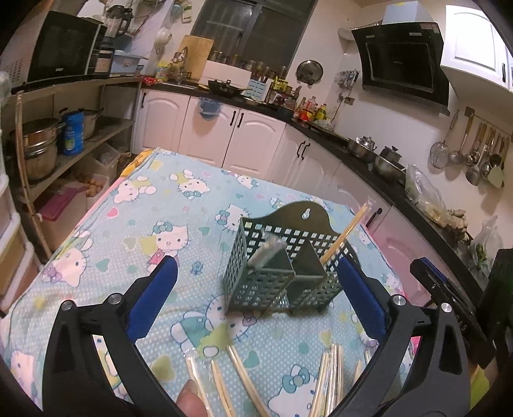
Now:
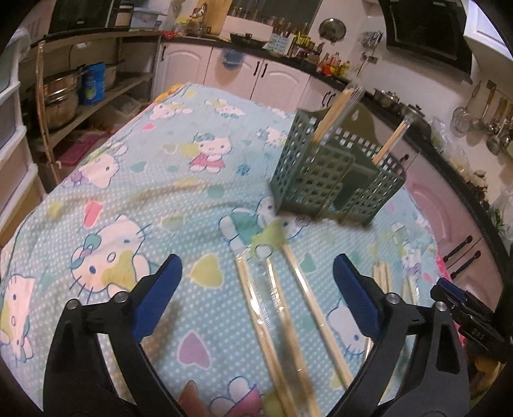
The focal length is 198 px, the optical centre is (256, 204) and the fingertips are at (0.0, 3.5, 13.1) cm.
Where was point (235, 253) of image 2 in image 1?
[185, 354]
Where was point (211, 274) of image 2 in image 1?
[165, 371]
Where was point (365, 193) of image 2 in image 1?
[314, 291]
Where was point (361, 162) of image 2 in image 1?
[305, 271]
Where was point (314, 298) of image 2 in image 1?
[254, 389]
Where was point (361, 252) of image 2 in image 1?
[311, 341]
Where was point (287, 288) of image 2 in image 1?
[230, 381]
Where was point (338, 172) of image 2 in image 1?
[280, 283]
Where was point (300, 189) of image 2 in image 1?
[245, 296]
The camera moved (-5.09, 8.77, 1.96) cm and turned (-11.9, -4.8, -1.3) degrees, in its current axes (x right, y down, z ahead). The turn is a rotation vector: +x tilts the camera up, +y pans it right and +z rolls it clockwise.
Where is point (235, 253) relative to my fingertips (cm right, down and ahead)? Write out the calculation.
In image 1: (185, 354)
Lens distortion: too large to triangulate
Estimated depth ≈ 19.5 cm
Right of the camera = (x - centre x) × depth / focal length = (235 - 256) × 19.5 / 198 = -2.1 cm
Down from the camera = (y - centre y) × depth / focal length = (253 - 204) × 19.5 / 198 = 4.8 cm
From the fingertips = (right, down, depth) - fingertips = (-2.1, 4.8, 19.5) - (0.0, 3.5, 13.1) = (-2.1, 1.3, 6.4) cm
Between the fingers? no
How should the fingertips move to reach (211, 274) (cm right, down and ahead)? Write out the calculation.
In image 1: (165, 371)
Lens distortion: too large to triangulate
Estimated depth ≈ 17.1 cm
Right of the camera ≈ -4.1 cm
Down from the camera ≈ 6.4 cm
From the fingertips = (right, down, depth) - fingertips = (-4.1, 6.4, 17.1) - (0.0, 3.5, 13.1) = (-4.1, 2.9, 4.0) cm
Between the fingers? no
